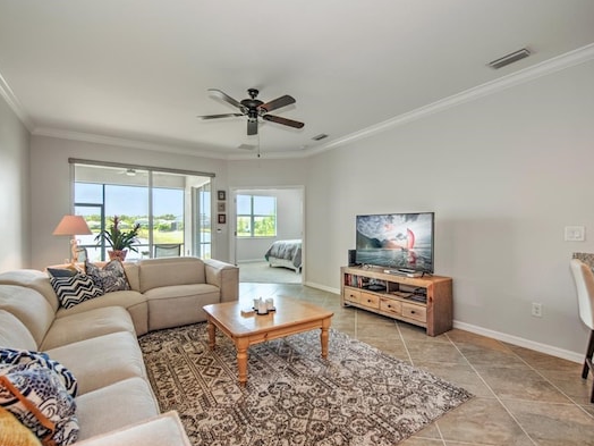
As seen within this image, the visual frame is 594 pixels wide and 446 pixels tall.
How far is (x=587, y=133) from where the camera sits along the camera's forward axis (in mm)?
2422

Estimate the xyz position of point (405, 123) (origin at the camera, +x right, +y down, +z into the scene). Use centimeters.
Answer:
(145, -133, 390)

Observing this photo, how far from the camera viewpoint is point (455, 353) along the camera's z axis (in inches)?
107

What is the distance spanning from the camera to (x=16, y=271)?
2818 mm

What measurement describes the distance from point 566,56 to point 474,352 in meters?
2.71

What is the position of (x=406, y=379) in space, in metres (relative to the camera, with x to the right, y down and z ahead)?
(0.84, 1.20, 2.27)

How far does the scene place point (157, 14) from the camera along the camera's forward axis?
6.57 feet

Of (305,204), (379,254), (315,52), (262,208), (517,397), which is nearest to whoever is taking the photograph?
(517,397)

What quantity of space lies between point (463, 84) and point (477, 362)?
2660 mm

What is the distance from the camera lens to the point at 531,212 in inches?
108

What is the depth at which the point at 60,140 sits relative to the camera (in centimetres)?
450

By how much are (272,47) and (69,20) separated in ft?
4.62

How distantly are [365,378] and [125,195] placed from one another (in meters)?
4.78

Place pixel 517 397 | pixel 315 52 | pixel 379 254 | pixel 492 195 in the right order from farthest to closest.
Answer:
pixel 379 254, pixel 492 195, pixel 315 52, pixel 517 397

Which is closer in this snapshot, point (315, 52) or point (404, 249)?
point (315, 52)

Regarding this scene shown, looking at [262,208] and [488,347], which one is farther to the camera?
[262,208]

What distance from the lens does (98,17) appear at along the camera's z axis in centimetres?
204

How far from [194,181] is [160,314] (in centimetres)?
325

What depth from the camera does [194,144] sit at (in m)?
5.24

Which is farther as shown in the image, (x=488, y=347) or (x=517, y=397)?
(x=488, y=347)

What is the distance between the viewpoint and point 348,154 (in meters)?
4.87

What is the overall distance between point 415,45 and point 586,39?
52.0 inches

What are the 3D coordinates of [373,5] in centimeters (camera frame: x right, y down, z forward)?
(50, -141, 189)
